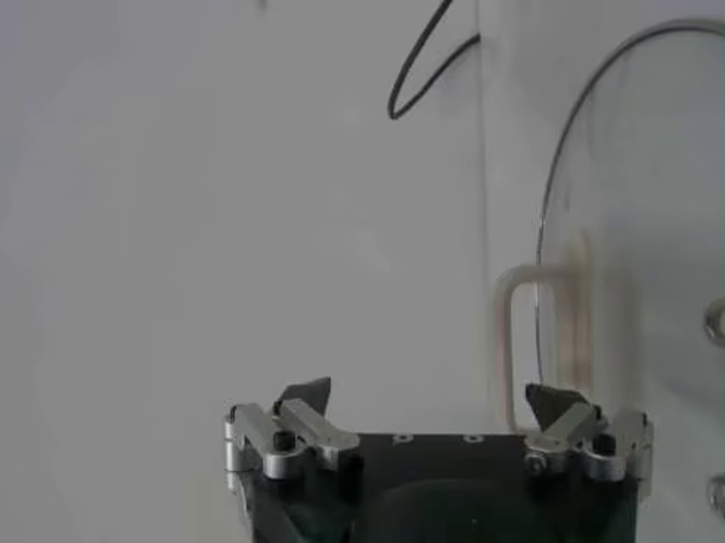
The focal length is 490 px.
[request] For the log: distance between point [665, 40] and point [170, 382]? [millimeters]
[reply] Approximately 587 mm
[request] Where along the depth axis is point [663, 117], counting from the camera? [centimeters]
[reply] Approximately 19.6 cm
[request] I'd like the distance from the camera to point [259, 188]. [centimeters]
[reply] Approximately 58.2 cm
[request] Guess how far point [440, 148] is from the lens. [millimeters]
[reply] Approximately 565 mm
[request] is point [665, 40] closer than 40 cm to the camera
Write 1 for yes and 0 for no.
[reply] 1
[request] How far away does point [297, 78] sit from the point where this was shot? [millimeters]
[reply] Approximately 569 mm
